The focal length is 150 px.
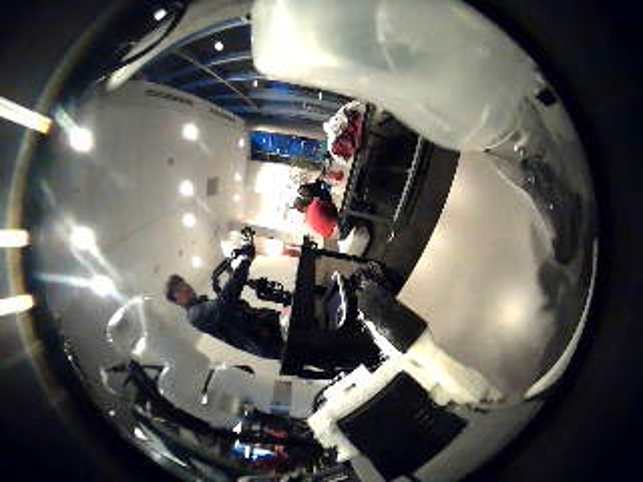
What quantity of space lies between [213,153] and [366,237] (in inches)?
198.01

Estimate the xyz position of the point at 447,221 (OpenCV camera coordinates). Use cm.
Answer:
(20.6, -2.6, 20.5)

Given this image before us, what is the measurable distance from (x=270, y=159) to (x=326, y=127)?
18.785 feet

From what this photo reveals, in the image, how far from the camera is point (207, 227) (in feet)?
13.883

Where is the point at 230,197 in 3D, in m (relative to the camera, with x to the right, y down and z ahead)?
(-3.467, -1.512, 5.151)

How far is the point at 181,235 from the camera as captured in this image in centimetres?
314.5

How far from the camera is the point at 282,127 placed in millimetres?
4688

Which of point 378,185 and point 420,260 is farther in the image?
point 378,185

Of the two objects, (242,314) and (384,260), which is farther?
(384,260)

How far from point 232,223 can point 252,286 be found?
550.2 centimetres

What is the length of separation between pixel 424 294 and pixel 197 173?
5104 millimetres

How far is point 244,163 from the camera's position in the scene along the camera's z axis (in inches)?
217.17

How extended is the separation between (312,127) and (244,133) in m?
2.746

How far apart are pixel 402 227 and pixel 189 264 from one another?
518.0 centimetres

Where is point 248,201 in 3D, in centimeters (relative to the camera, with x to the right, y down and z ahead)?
(-320.4, -156.6, 617.9)

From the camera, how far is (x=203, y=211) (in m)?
3.915

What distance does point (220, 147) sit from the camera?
3.864 m

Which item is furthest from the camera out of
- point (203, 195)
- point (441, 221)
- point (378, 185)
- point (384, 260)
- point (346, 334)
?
point (203, 195)

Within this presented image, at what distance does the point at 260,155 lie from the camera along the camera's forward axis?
5.746m

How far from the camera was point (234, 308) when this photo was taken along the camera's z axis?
2.702 feet

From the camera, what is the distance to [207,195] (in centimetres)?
395.2

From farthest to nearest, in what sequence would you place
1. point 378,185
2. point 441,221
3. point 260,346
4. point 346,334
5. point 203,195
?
point 203,195 > point 378,185 > point 260,346 > point 346,334 > point 441,221

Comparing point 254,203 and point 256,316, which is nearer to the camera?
point 256,316
